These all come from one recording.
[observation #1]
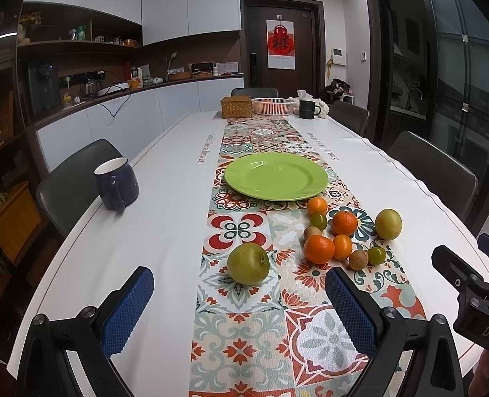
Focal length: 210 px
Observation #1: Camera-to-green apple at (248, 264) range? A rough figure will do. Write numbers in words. Twenty-two centimetres
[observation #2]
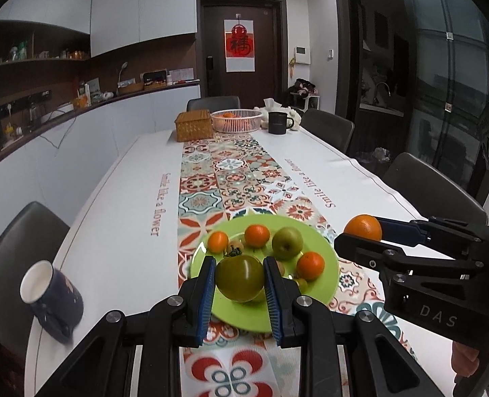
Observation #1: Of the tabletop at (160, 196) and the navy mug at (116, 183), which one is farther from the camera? The tabletop
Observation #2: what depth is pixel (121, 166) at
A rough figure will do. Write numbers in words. Sixty-eight centimetres
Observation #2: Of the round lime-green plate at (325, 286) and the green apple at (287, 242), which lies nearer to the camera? The round lime-green plate
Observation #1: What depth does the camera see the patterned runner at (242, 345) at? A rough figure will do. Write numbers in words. Seventeen centimetres
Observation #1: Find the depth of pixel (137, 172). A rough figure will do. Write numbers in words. Fifty-three centimetres
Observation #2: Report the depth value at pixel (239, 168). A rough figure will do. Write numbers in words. Sixty-one centimetres
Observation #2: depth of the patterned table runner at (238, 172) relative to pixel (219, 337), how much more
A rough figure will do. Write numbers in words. Thirty-seven centimetres
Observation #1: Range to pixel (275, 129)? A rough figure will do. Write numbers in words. Eighty-two centimetres
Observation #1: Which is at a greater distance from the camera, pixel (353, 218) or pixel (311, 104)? Pixel (311, 104)
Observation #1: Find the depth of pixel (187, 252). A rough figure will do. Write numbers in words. Twenty-eight centimetres
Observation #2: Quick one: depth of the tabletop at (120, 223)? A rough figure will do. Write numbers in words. Forty centimetres
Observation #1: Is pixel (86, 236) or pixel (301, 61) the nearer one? Pixel (86, 236)
